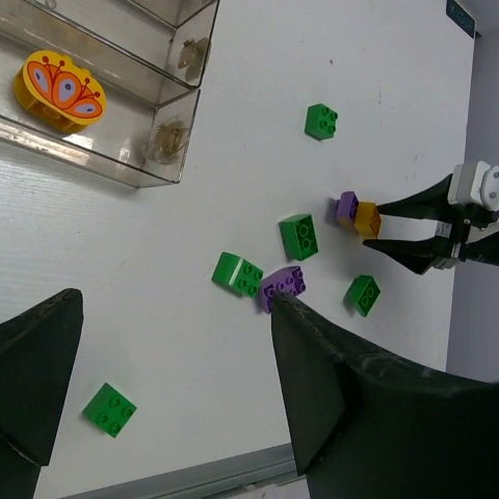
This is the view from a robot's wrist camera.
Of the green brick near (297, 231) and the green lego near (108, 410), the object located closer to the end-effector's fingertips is the green lego.
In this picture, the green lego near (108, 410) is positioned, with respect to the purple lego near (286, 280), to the left.
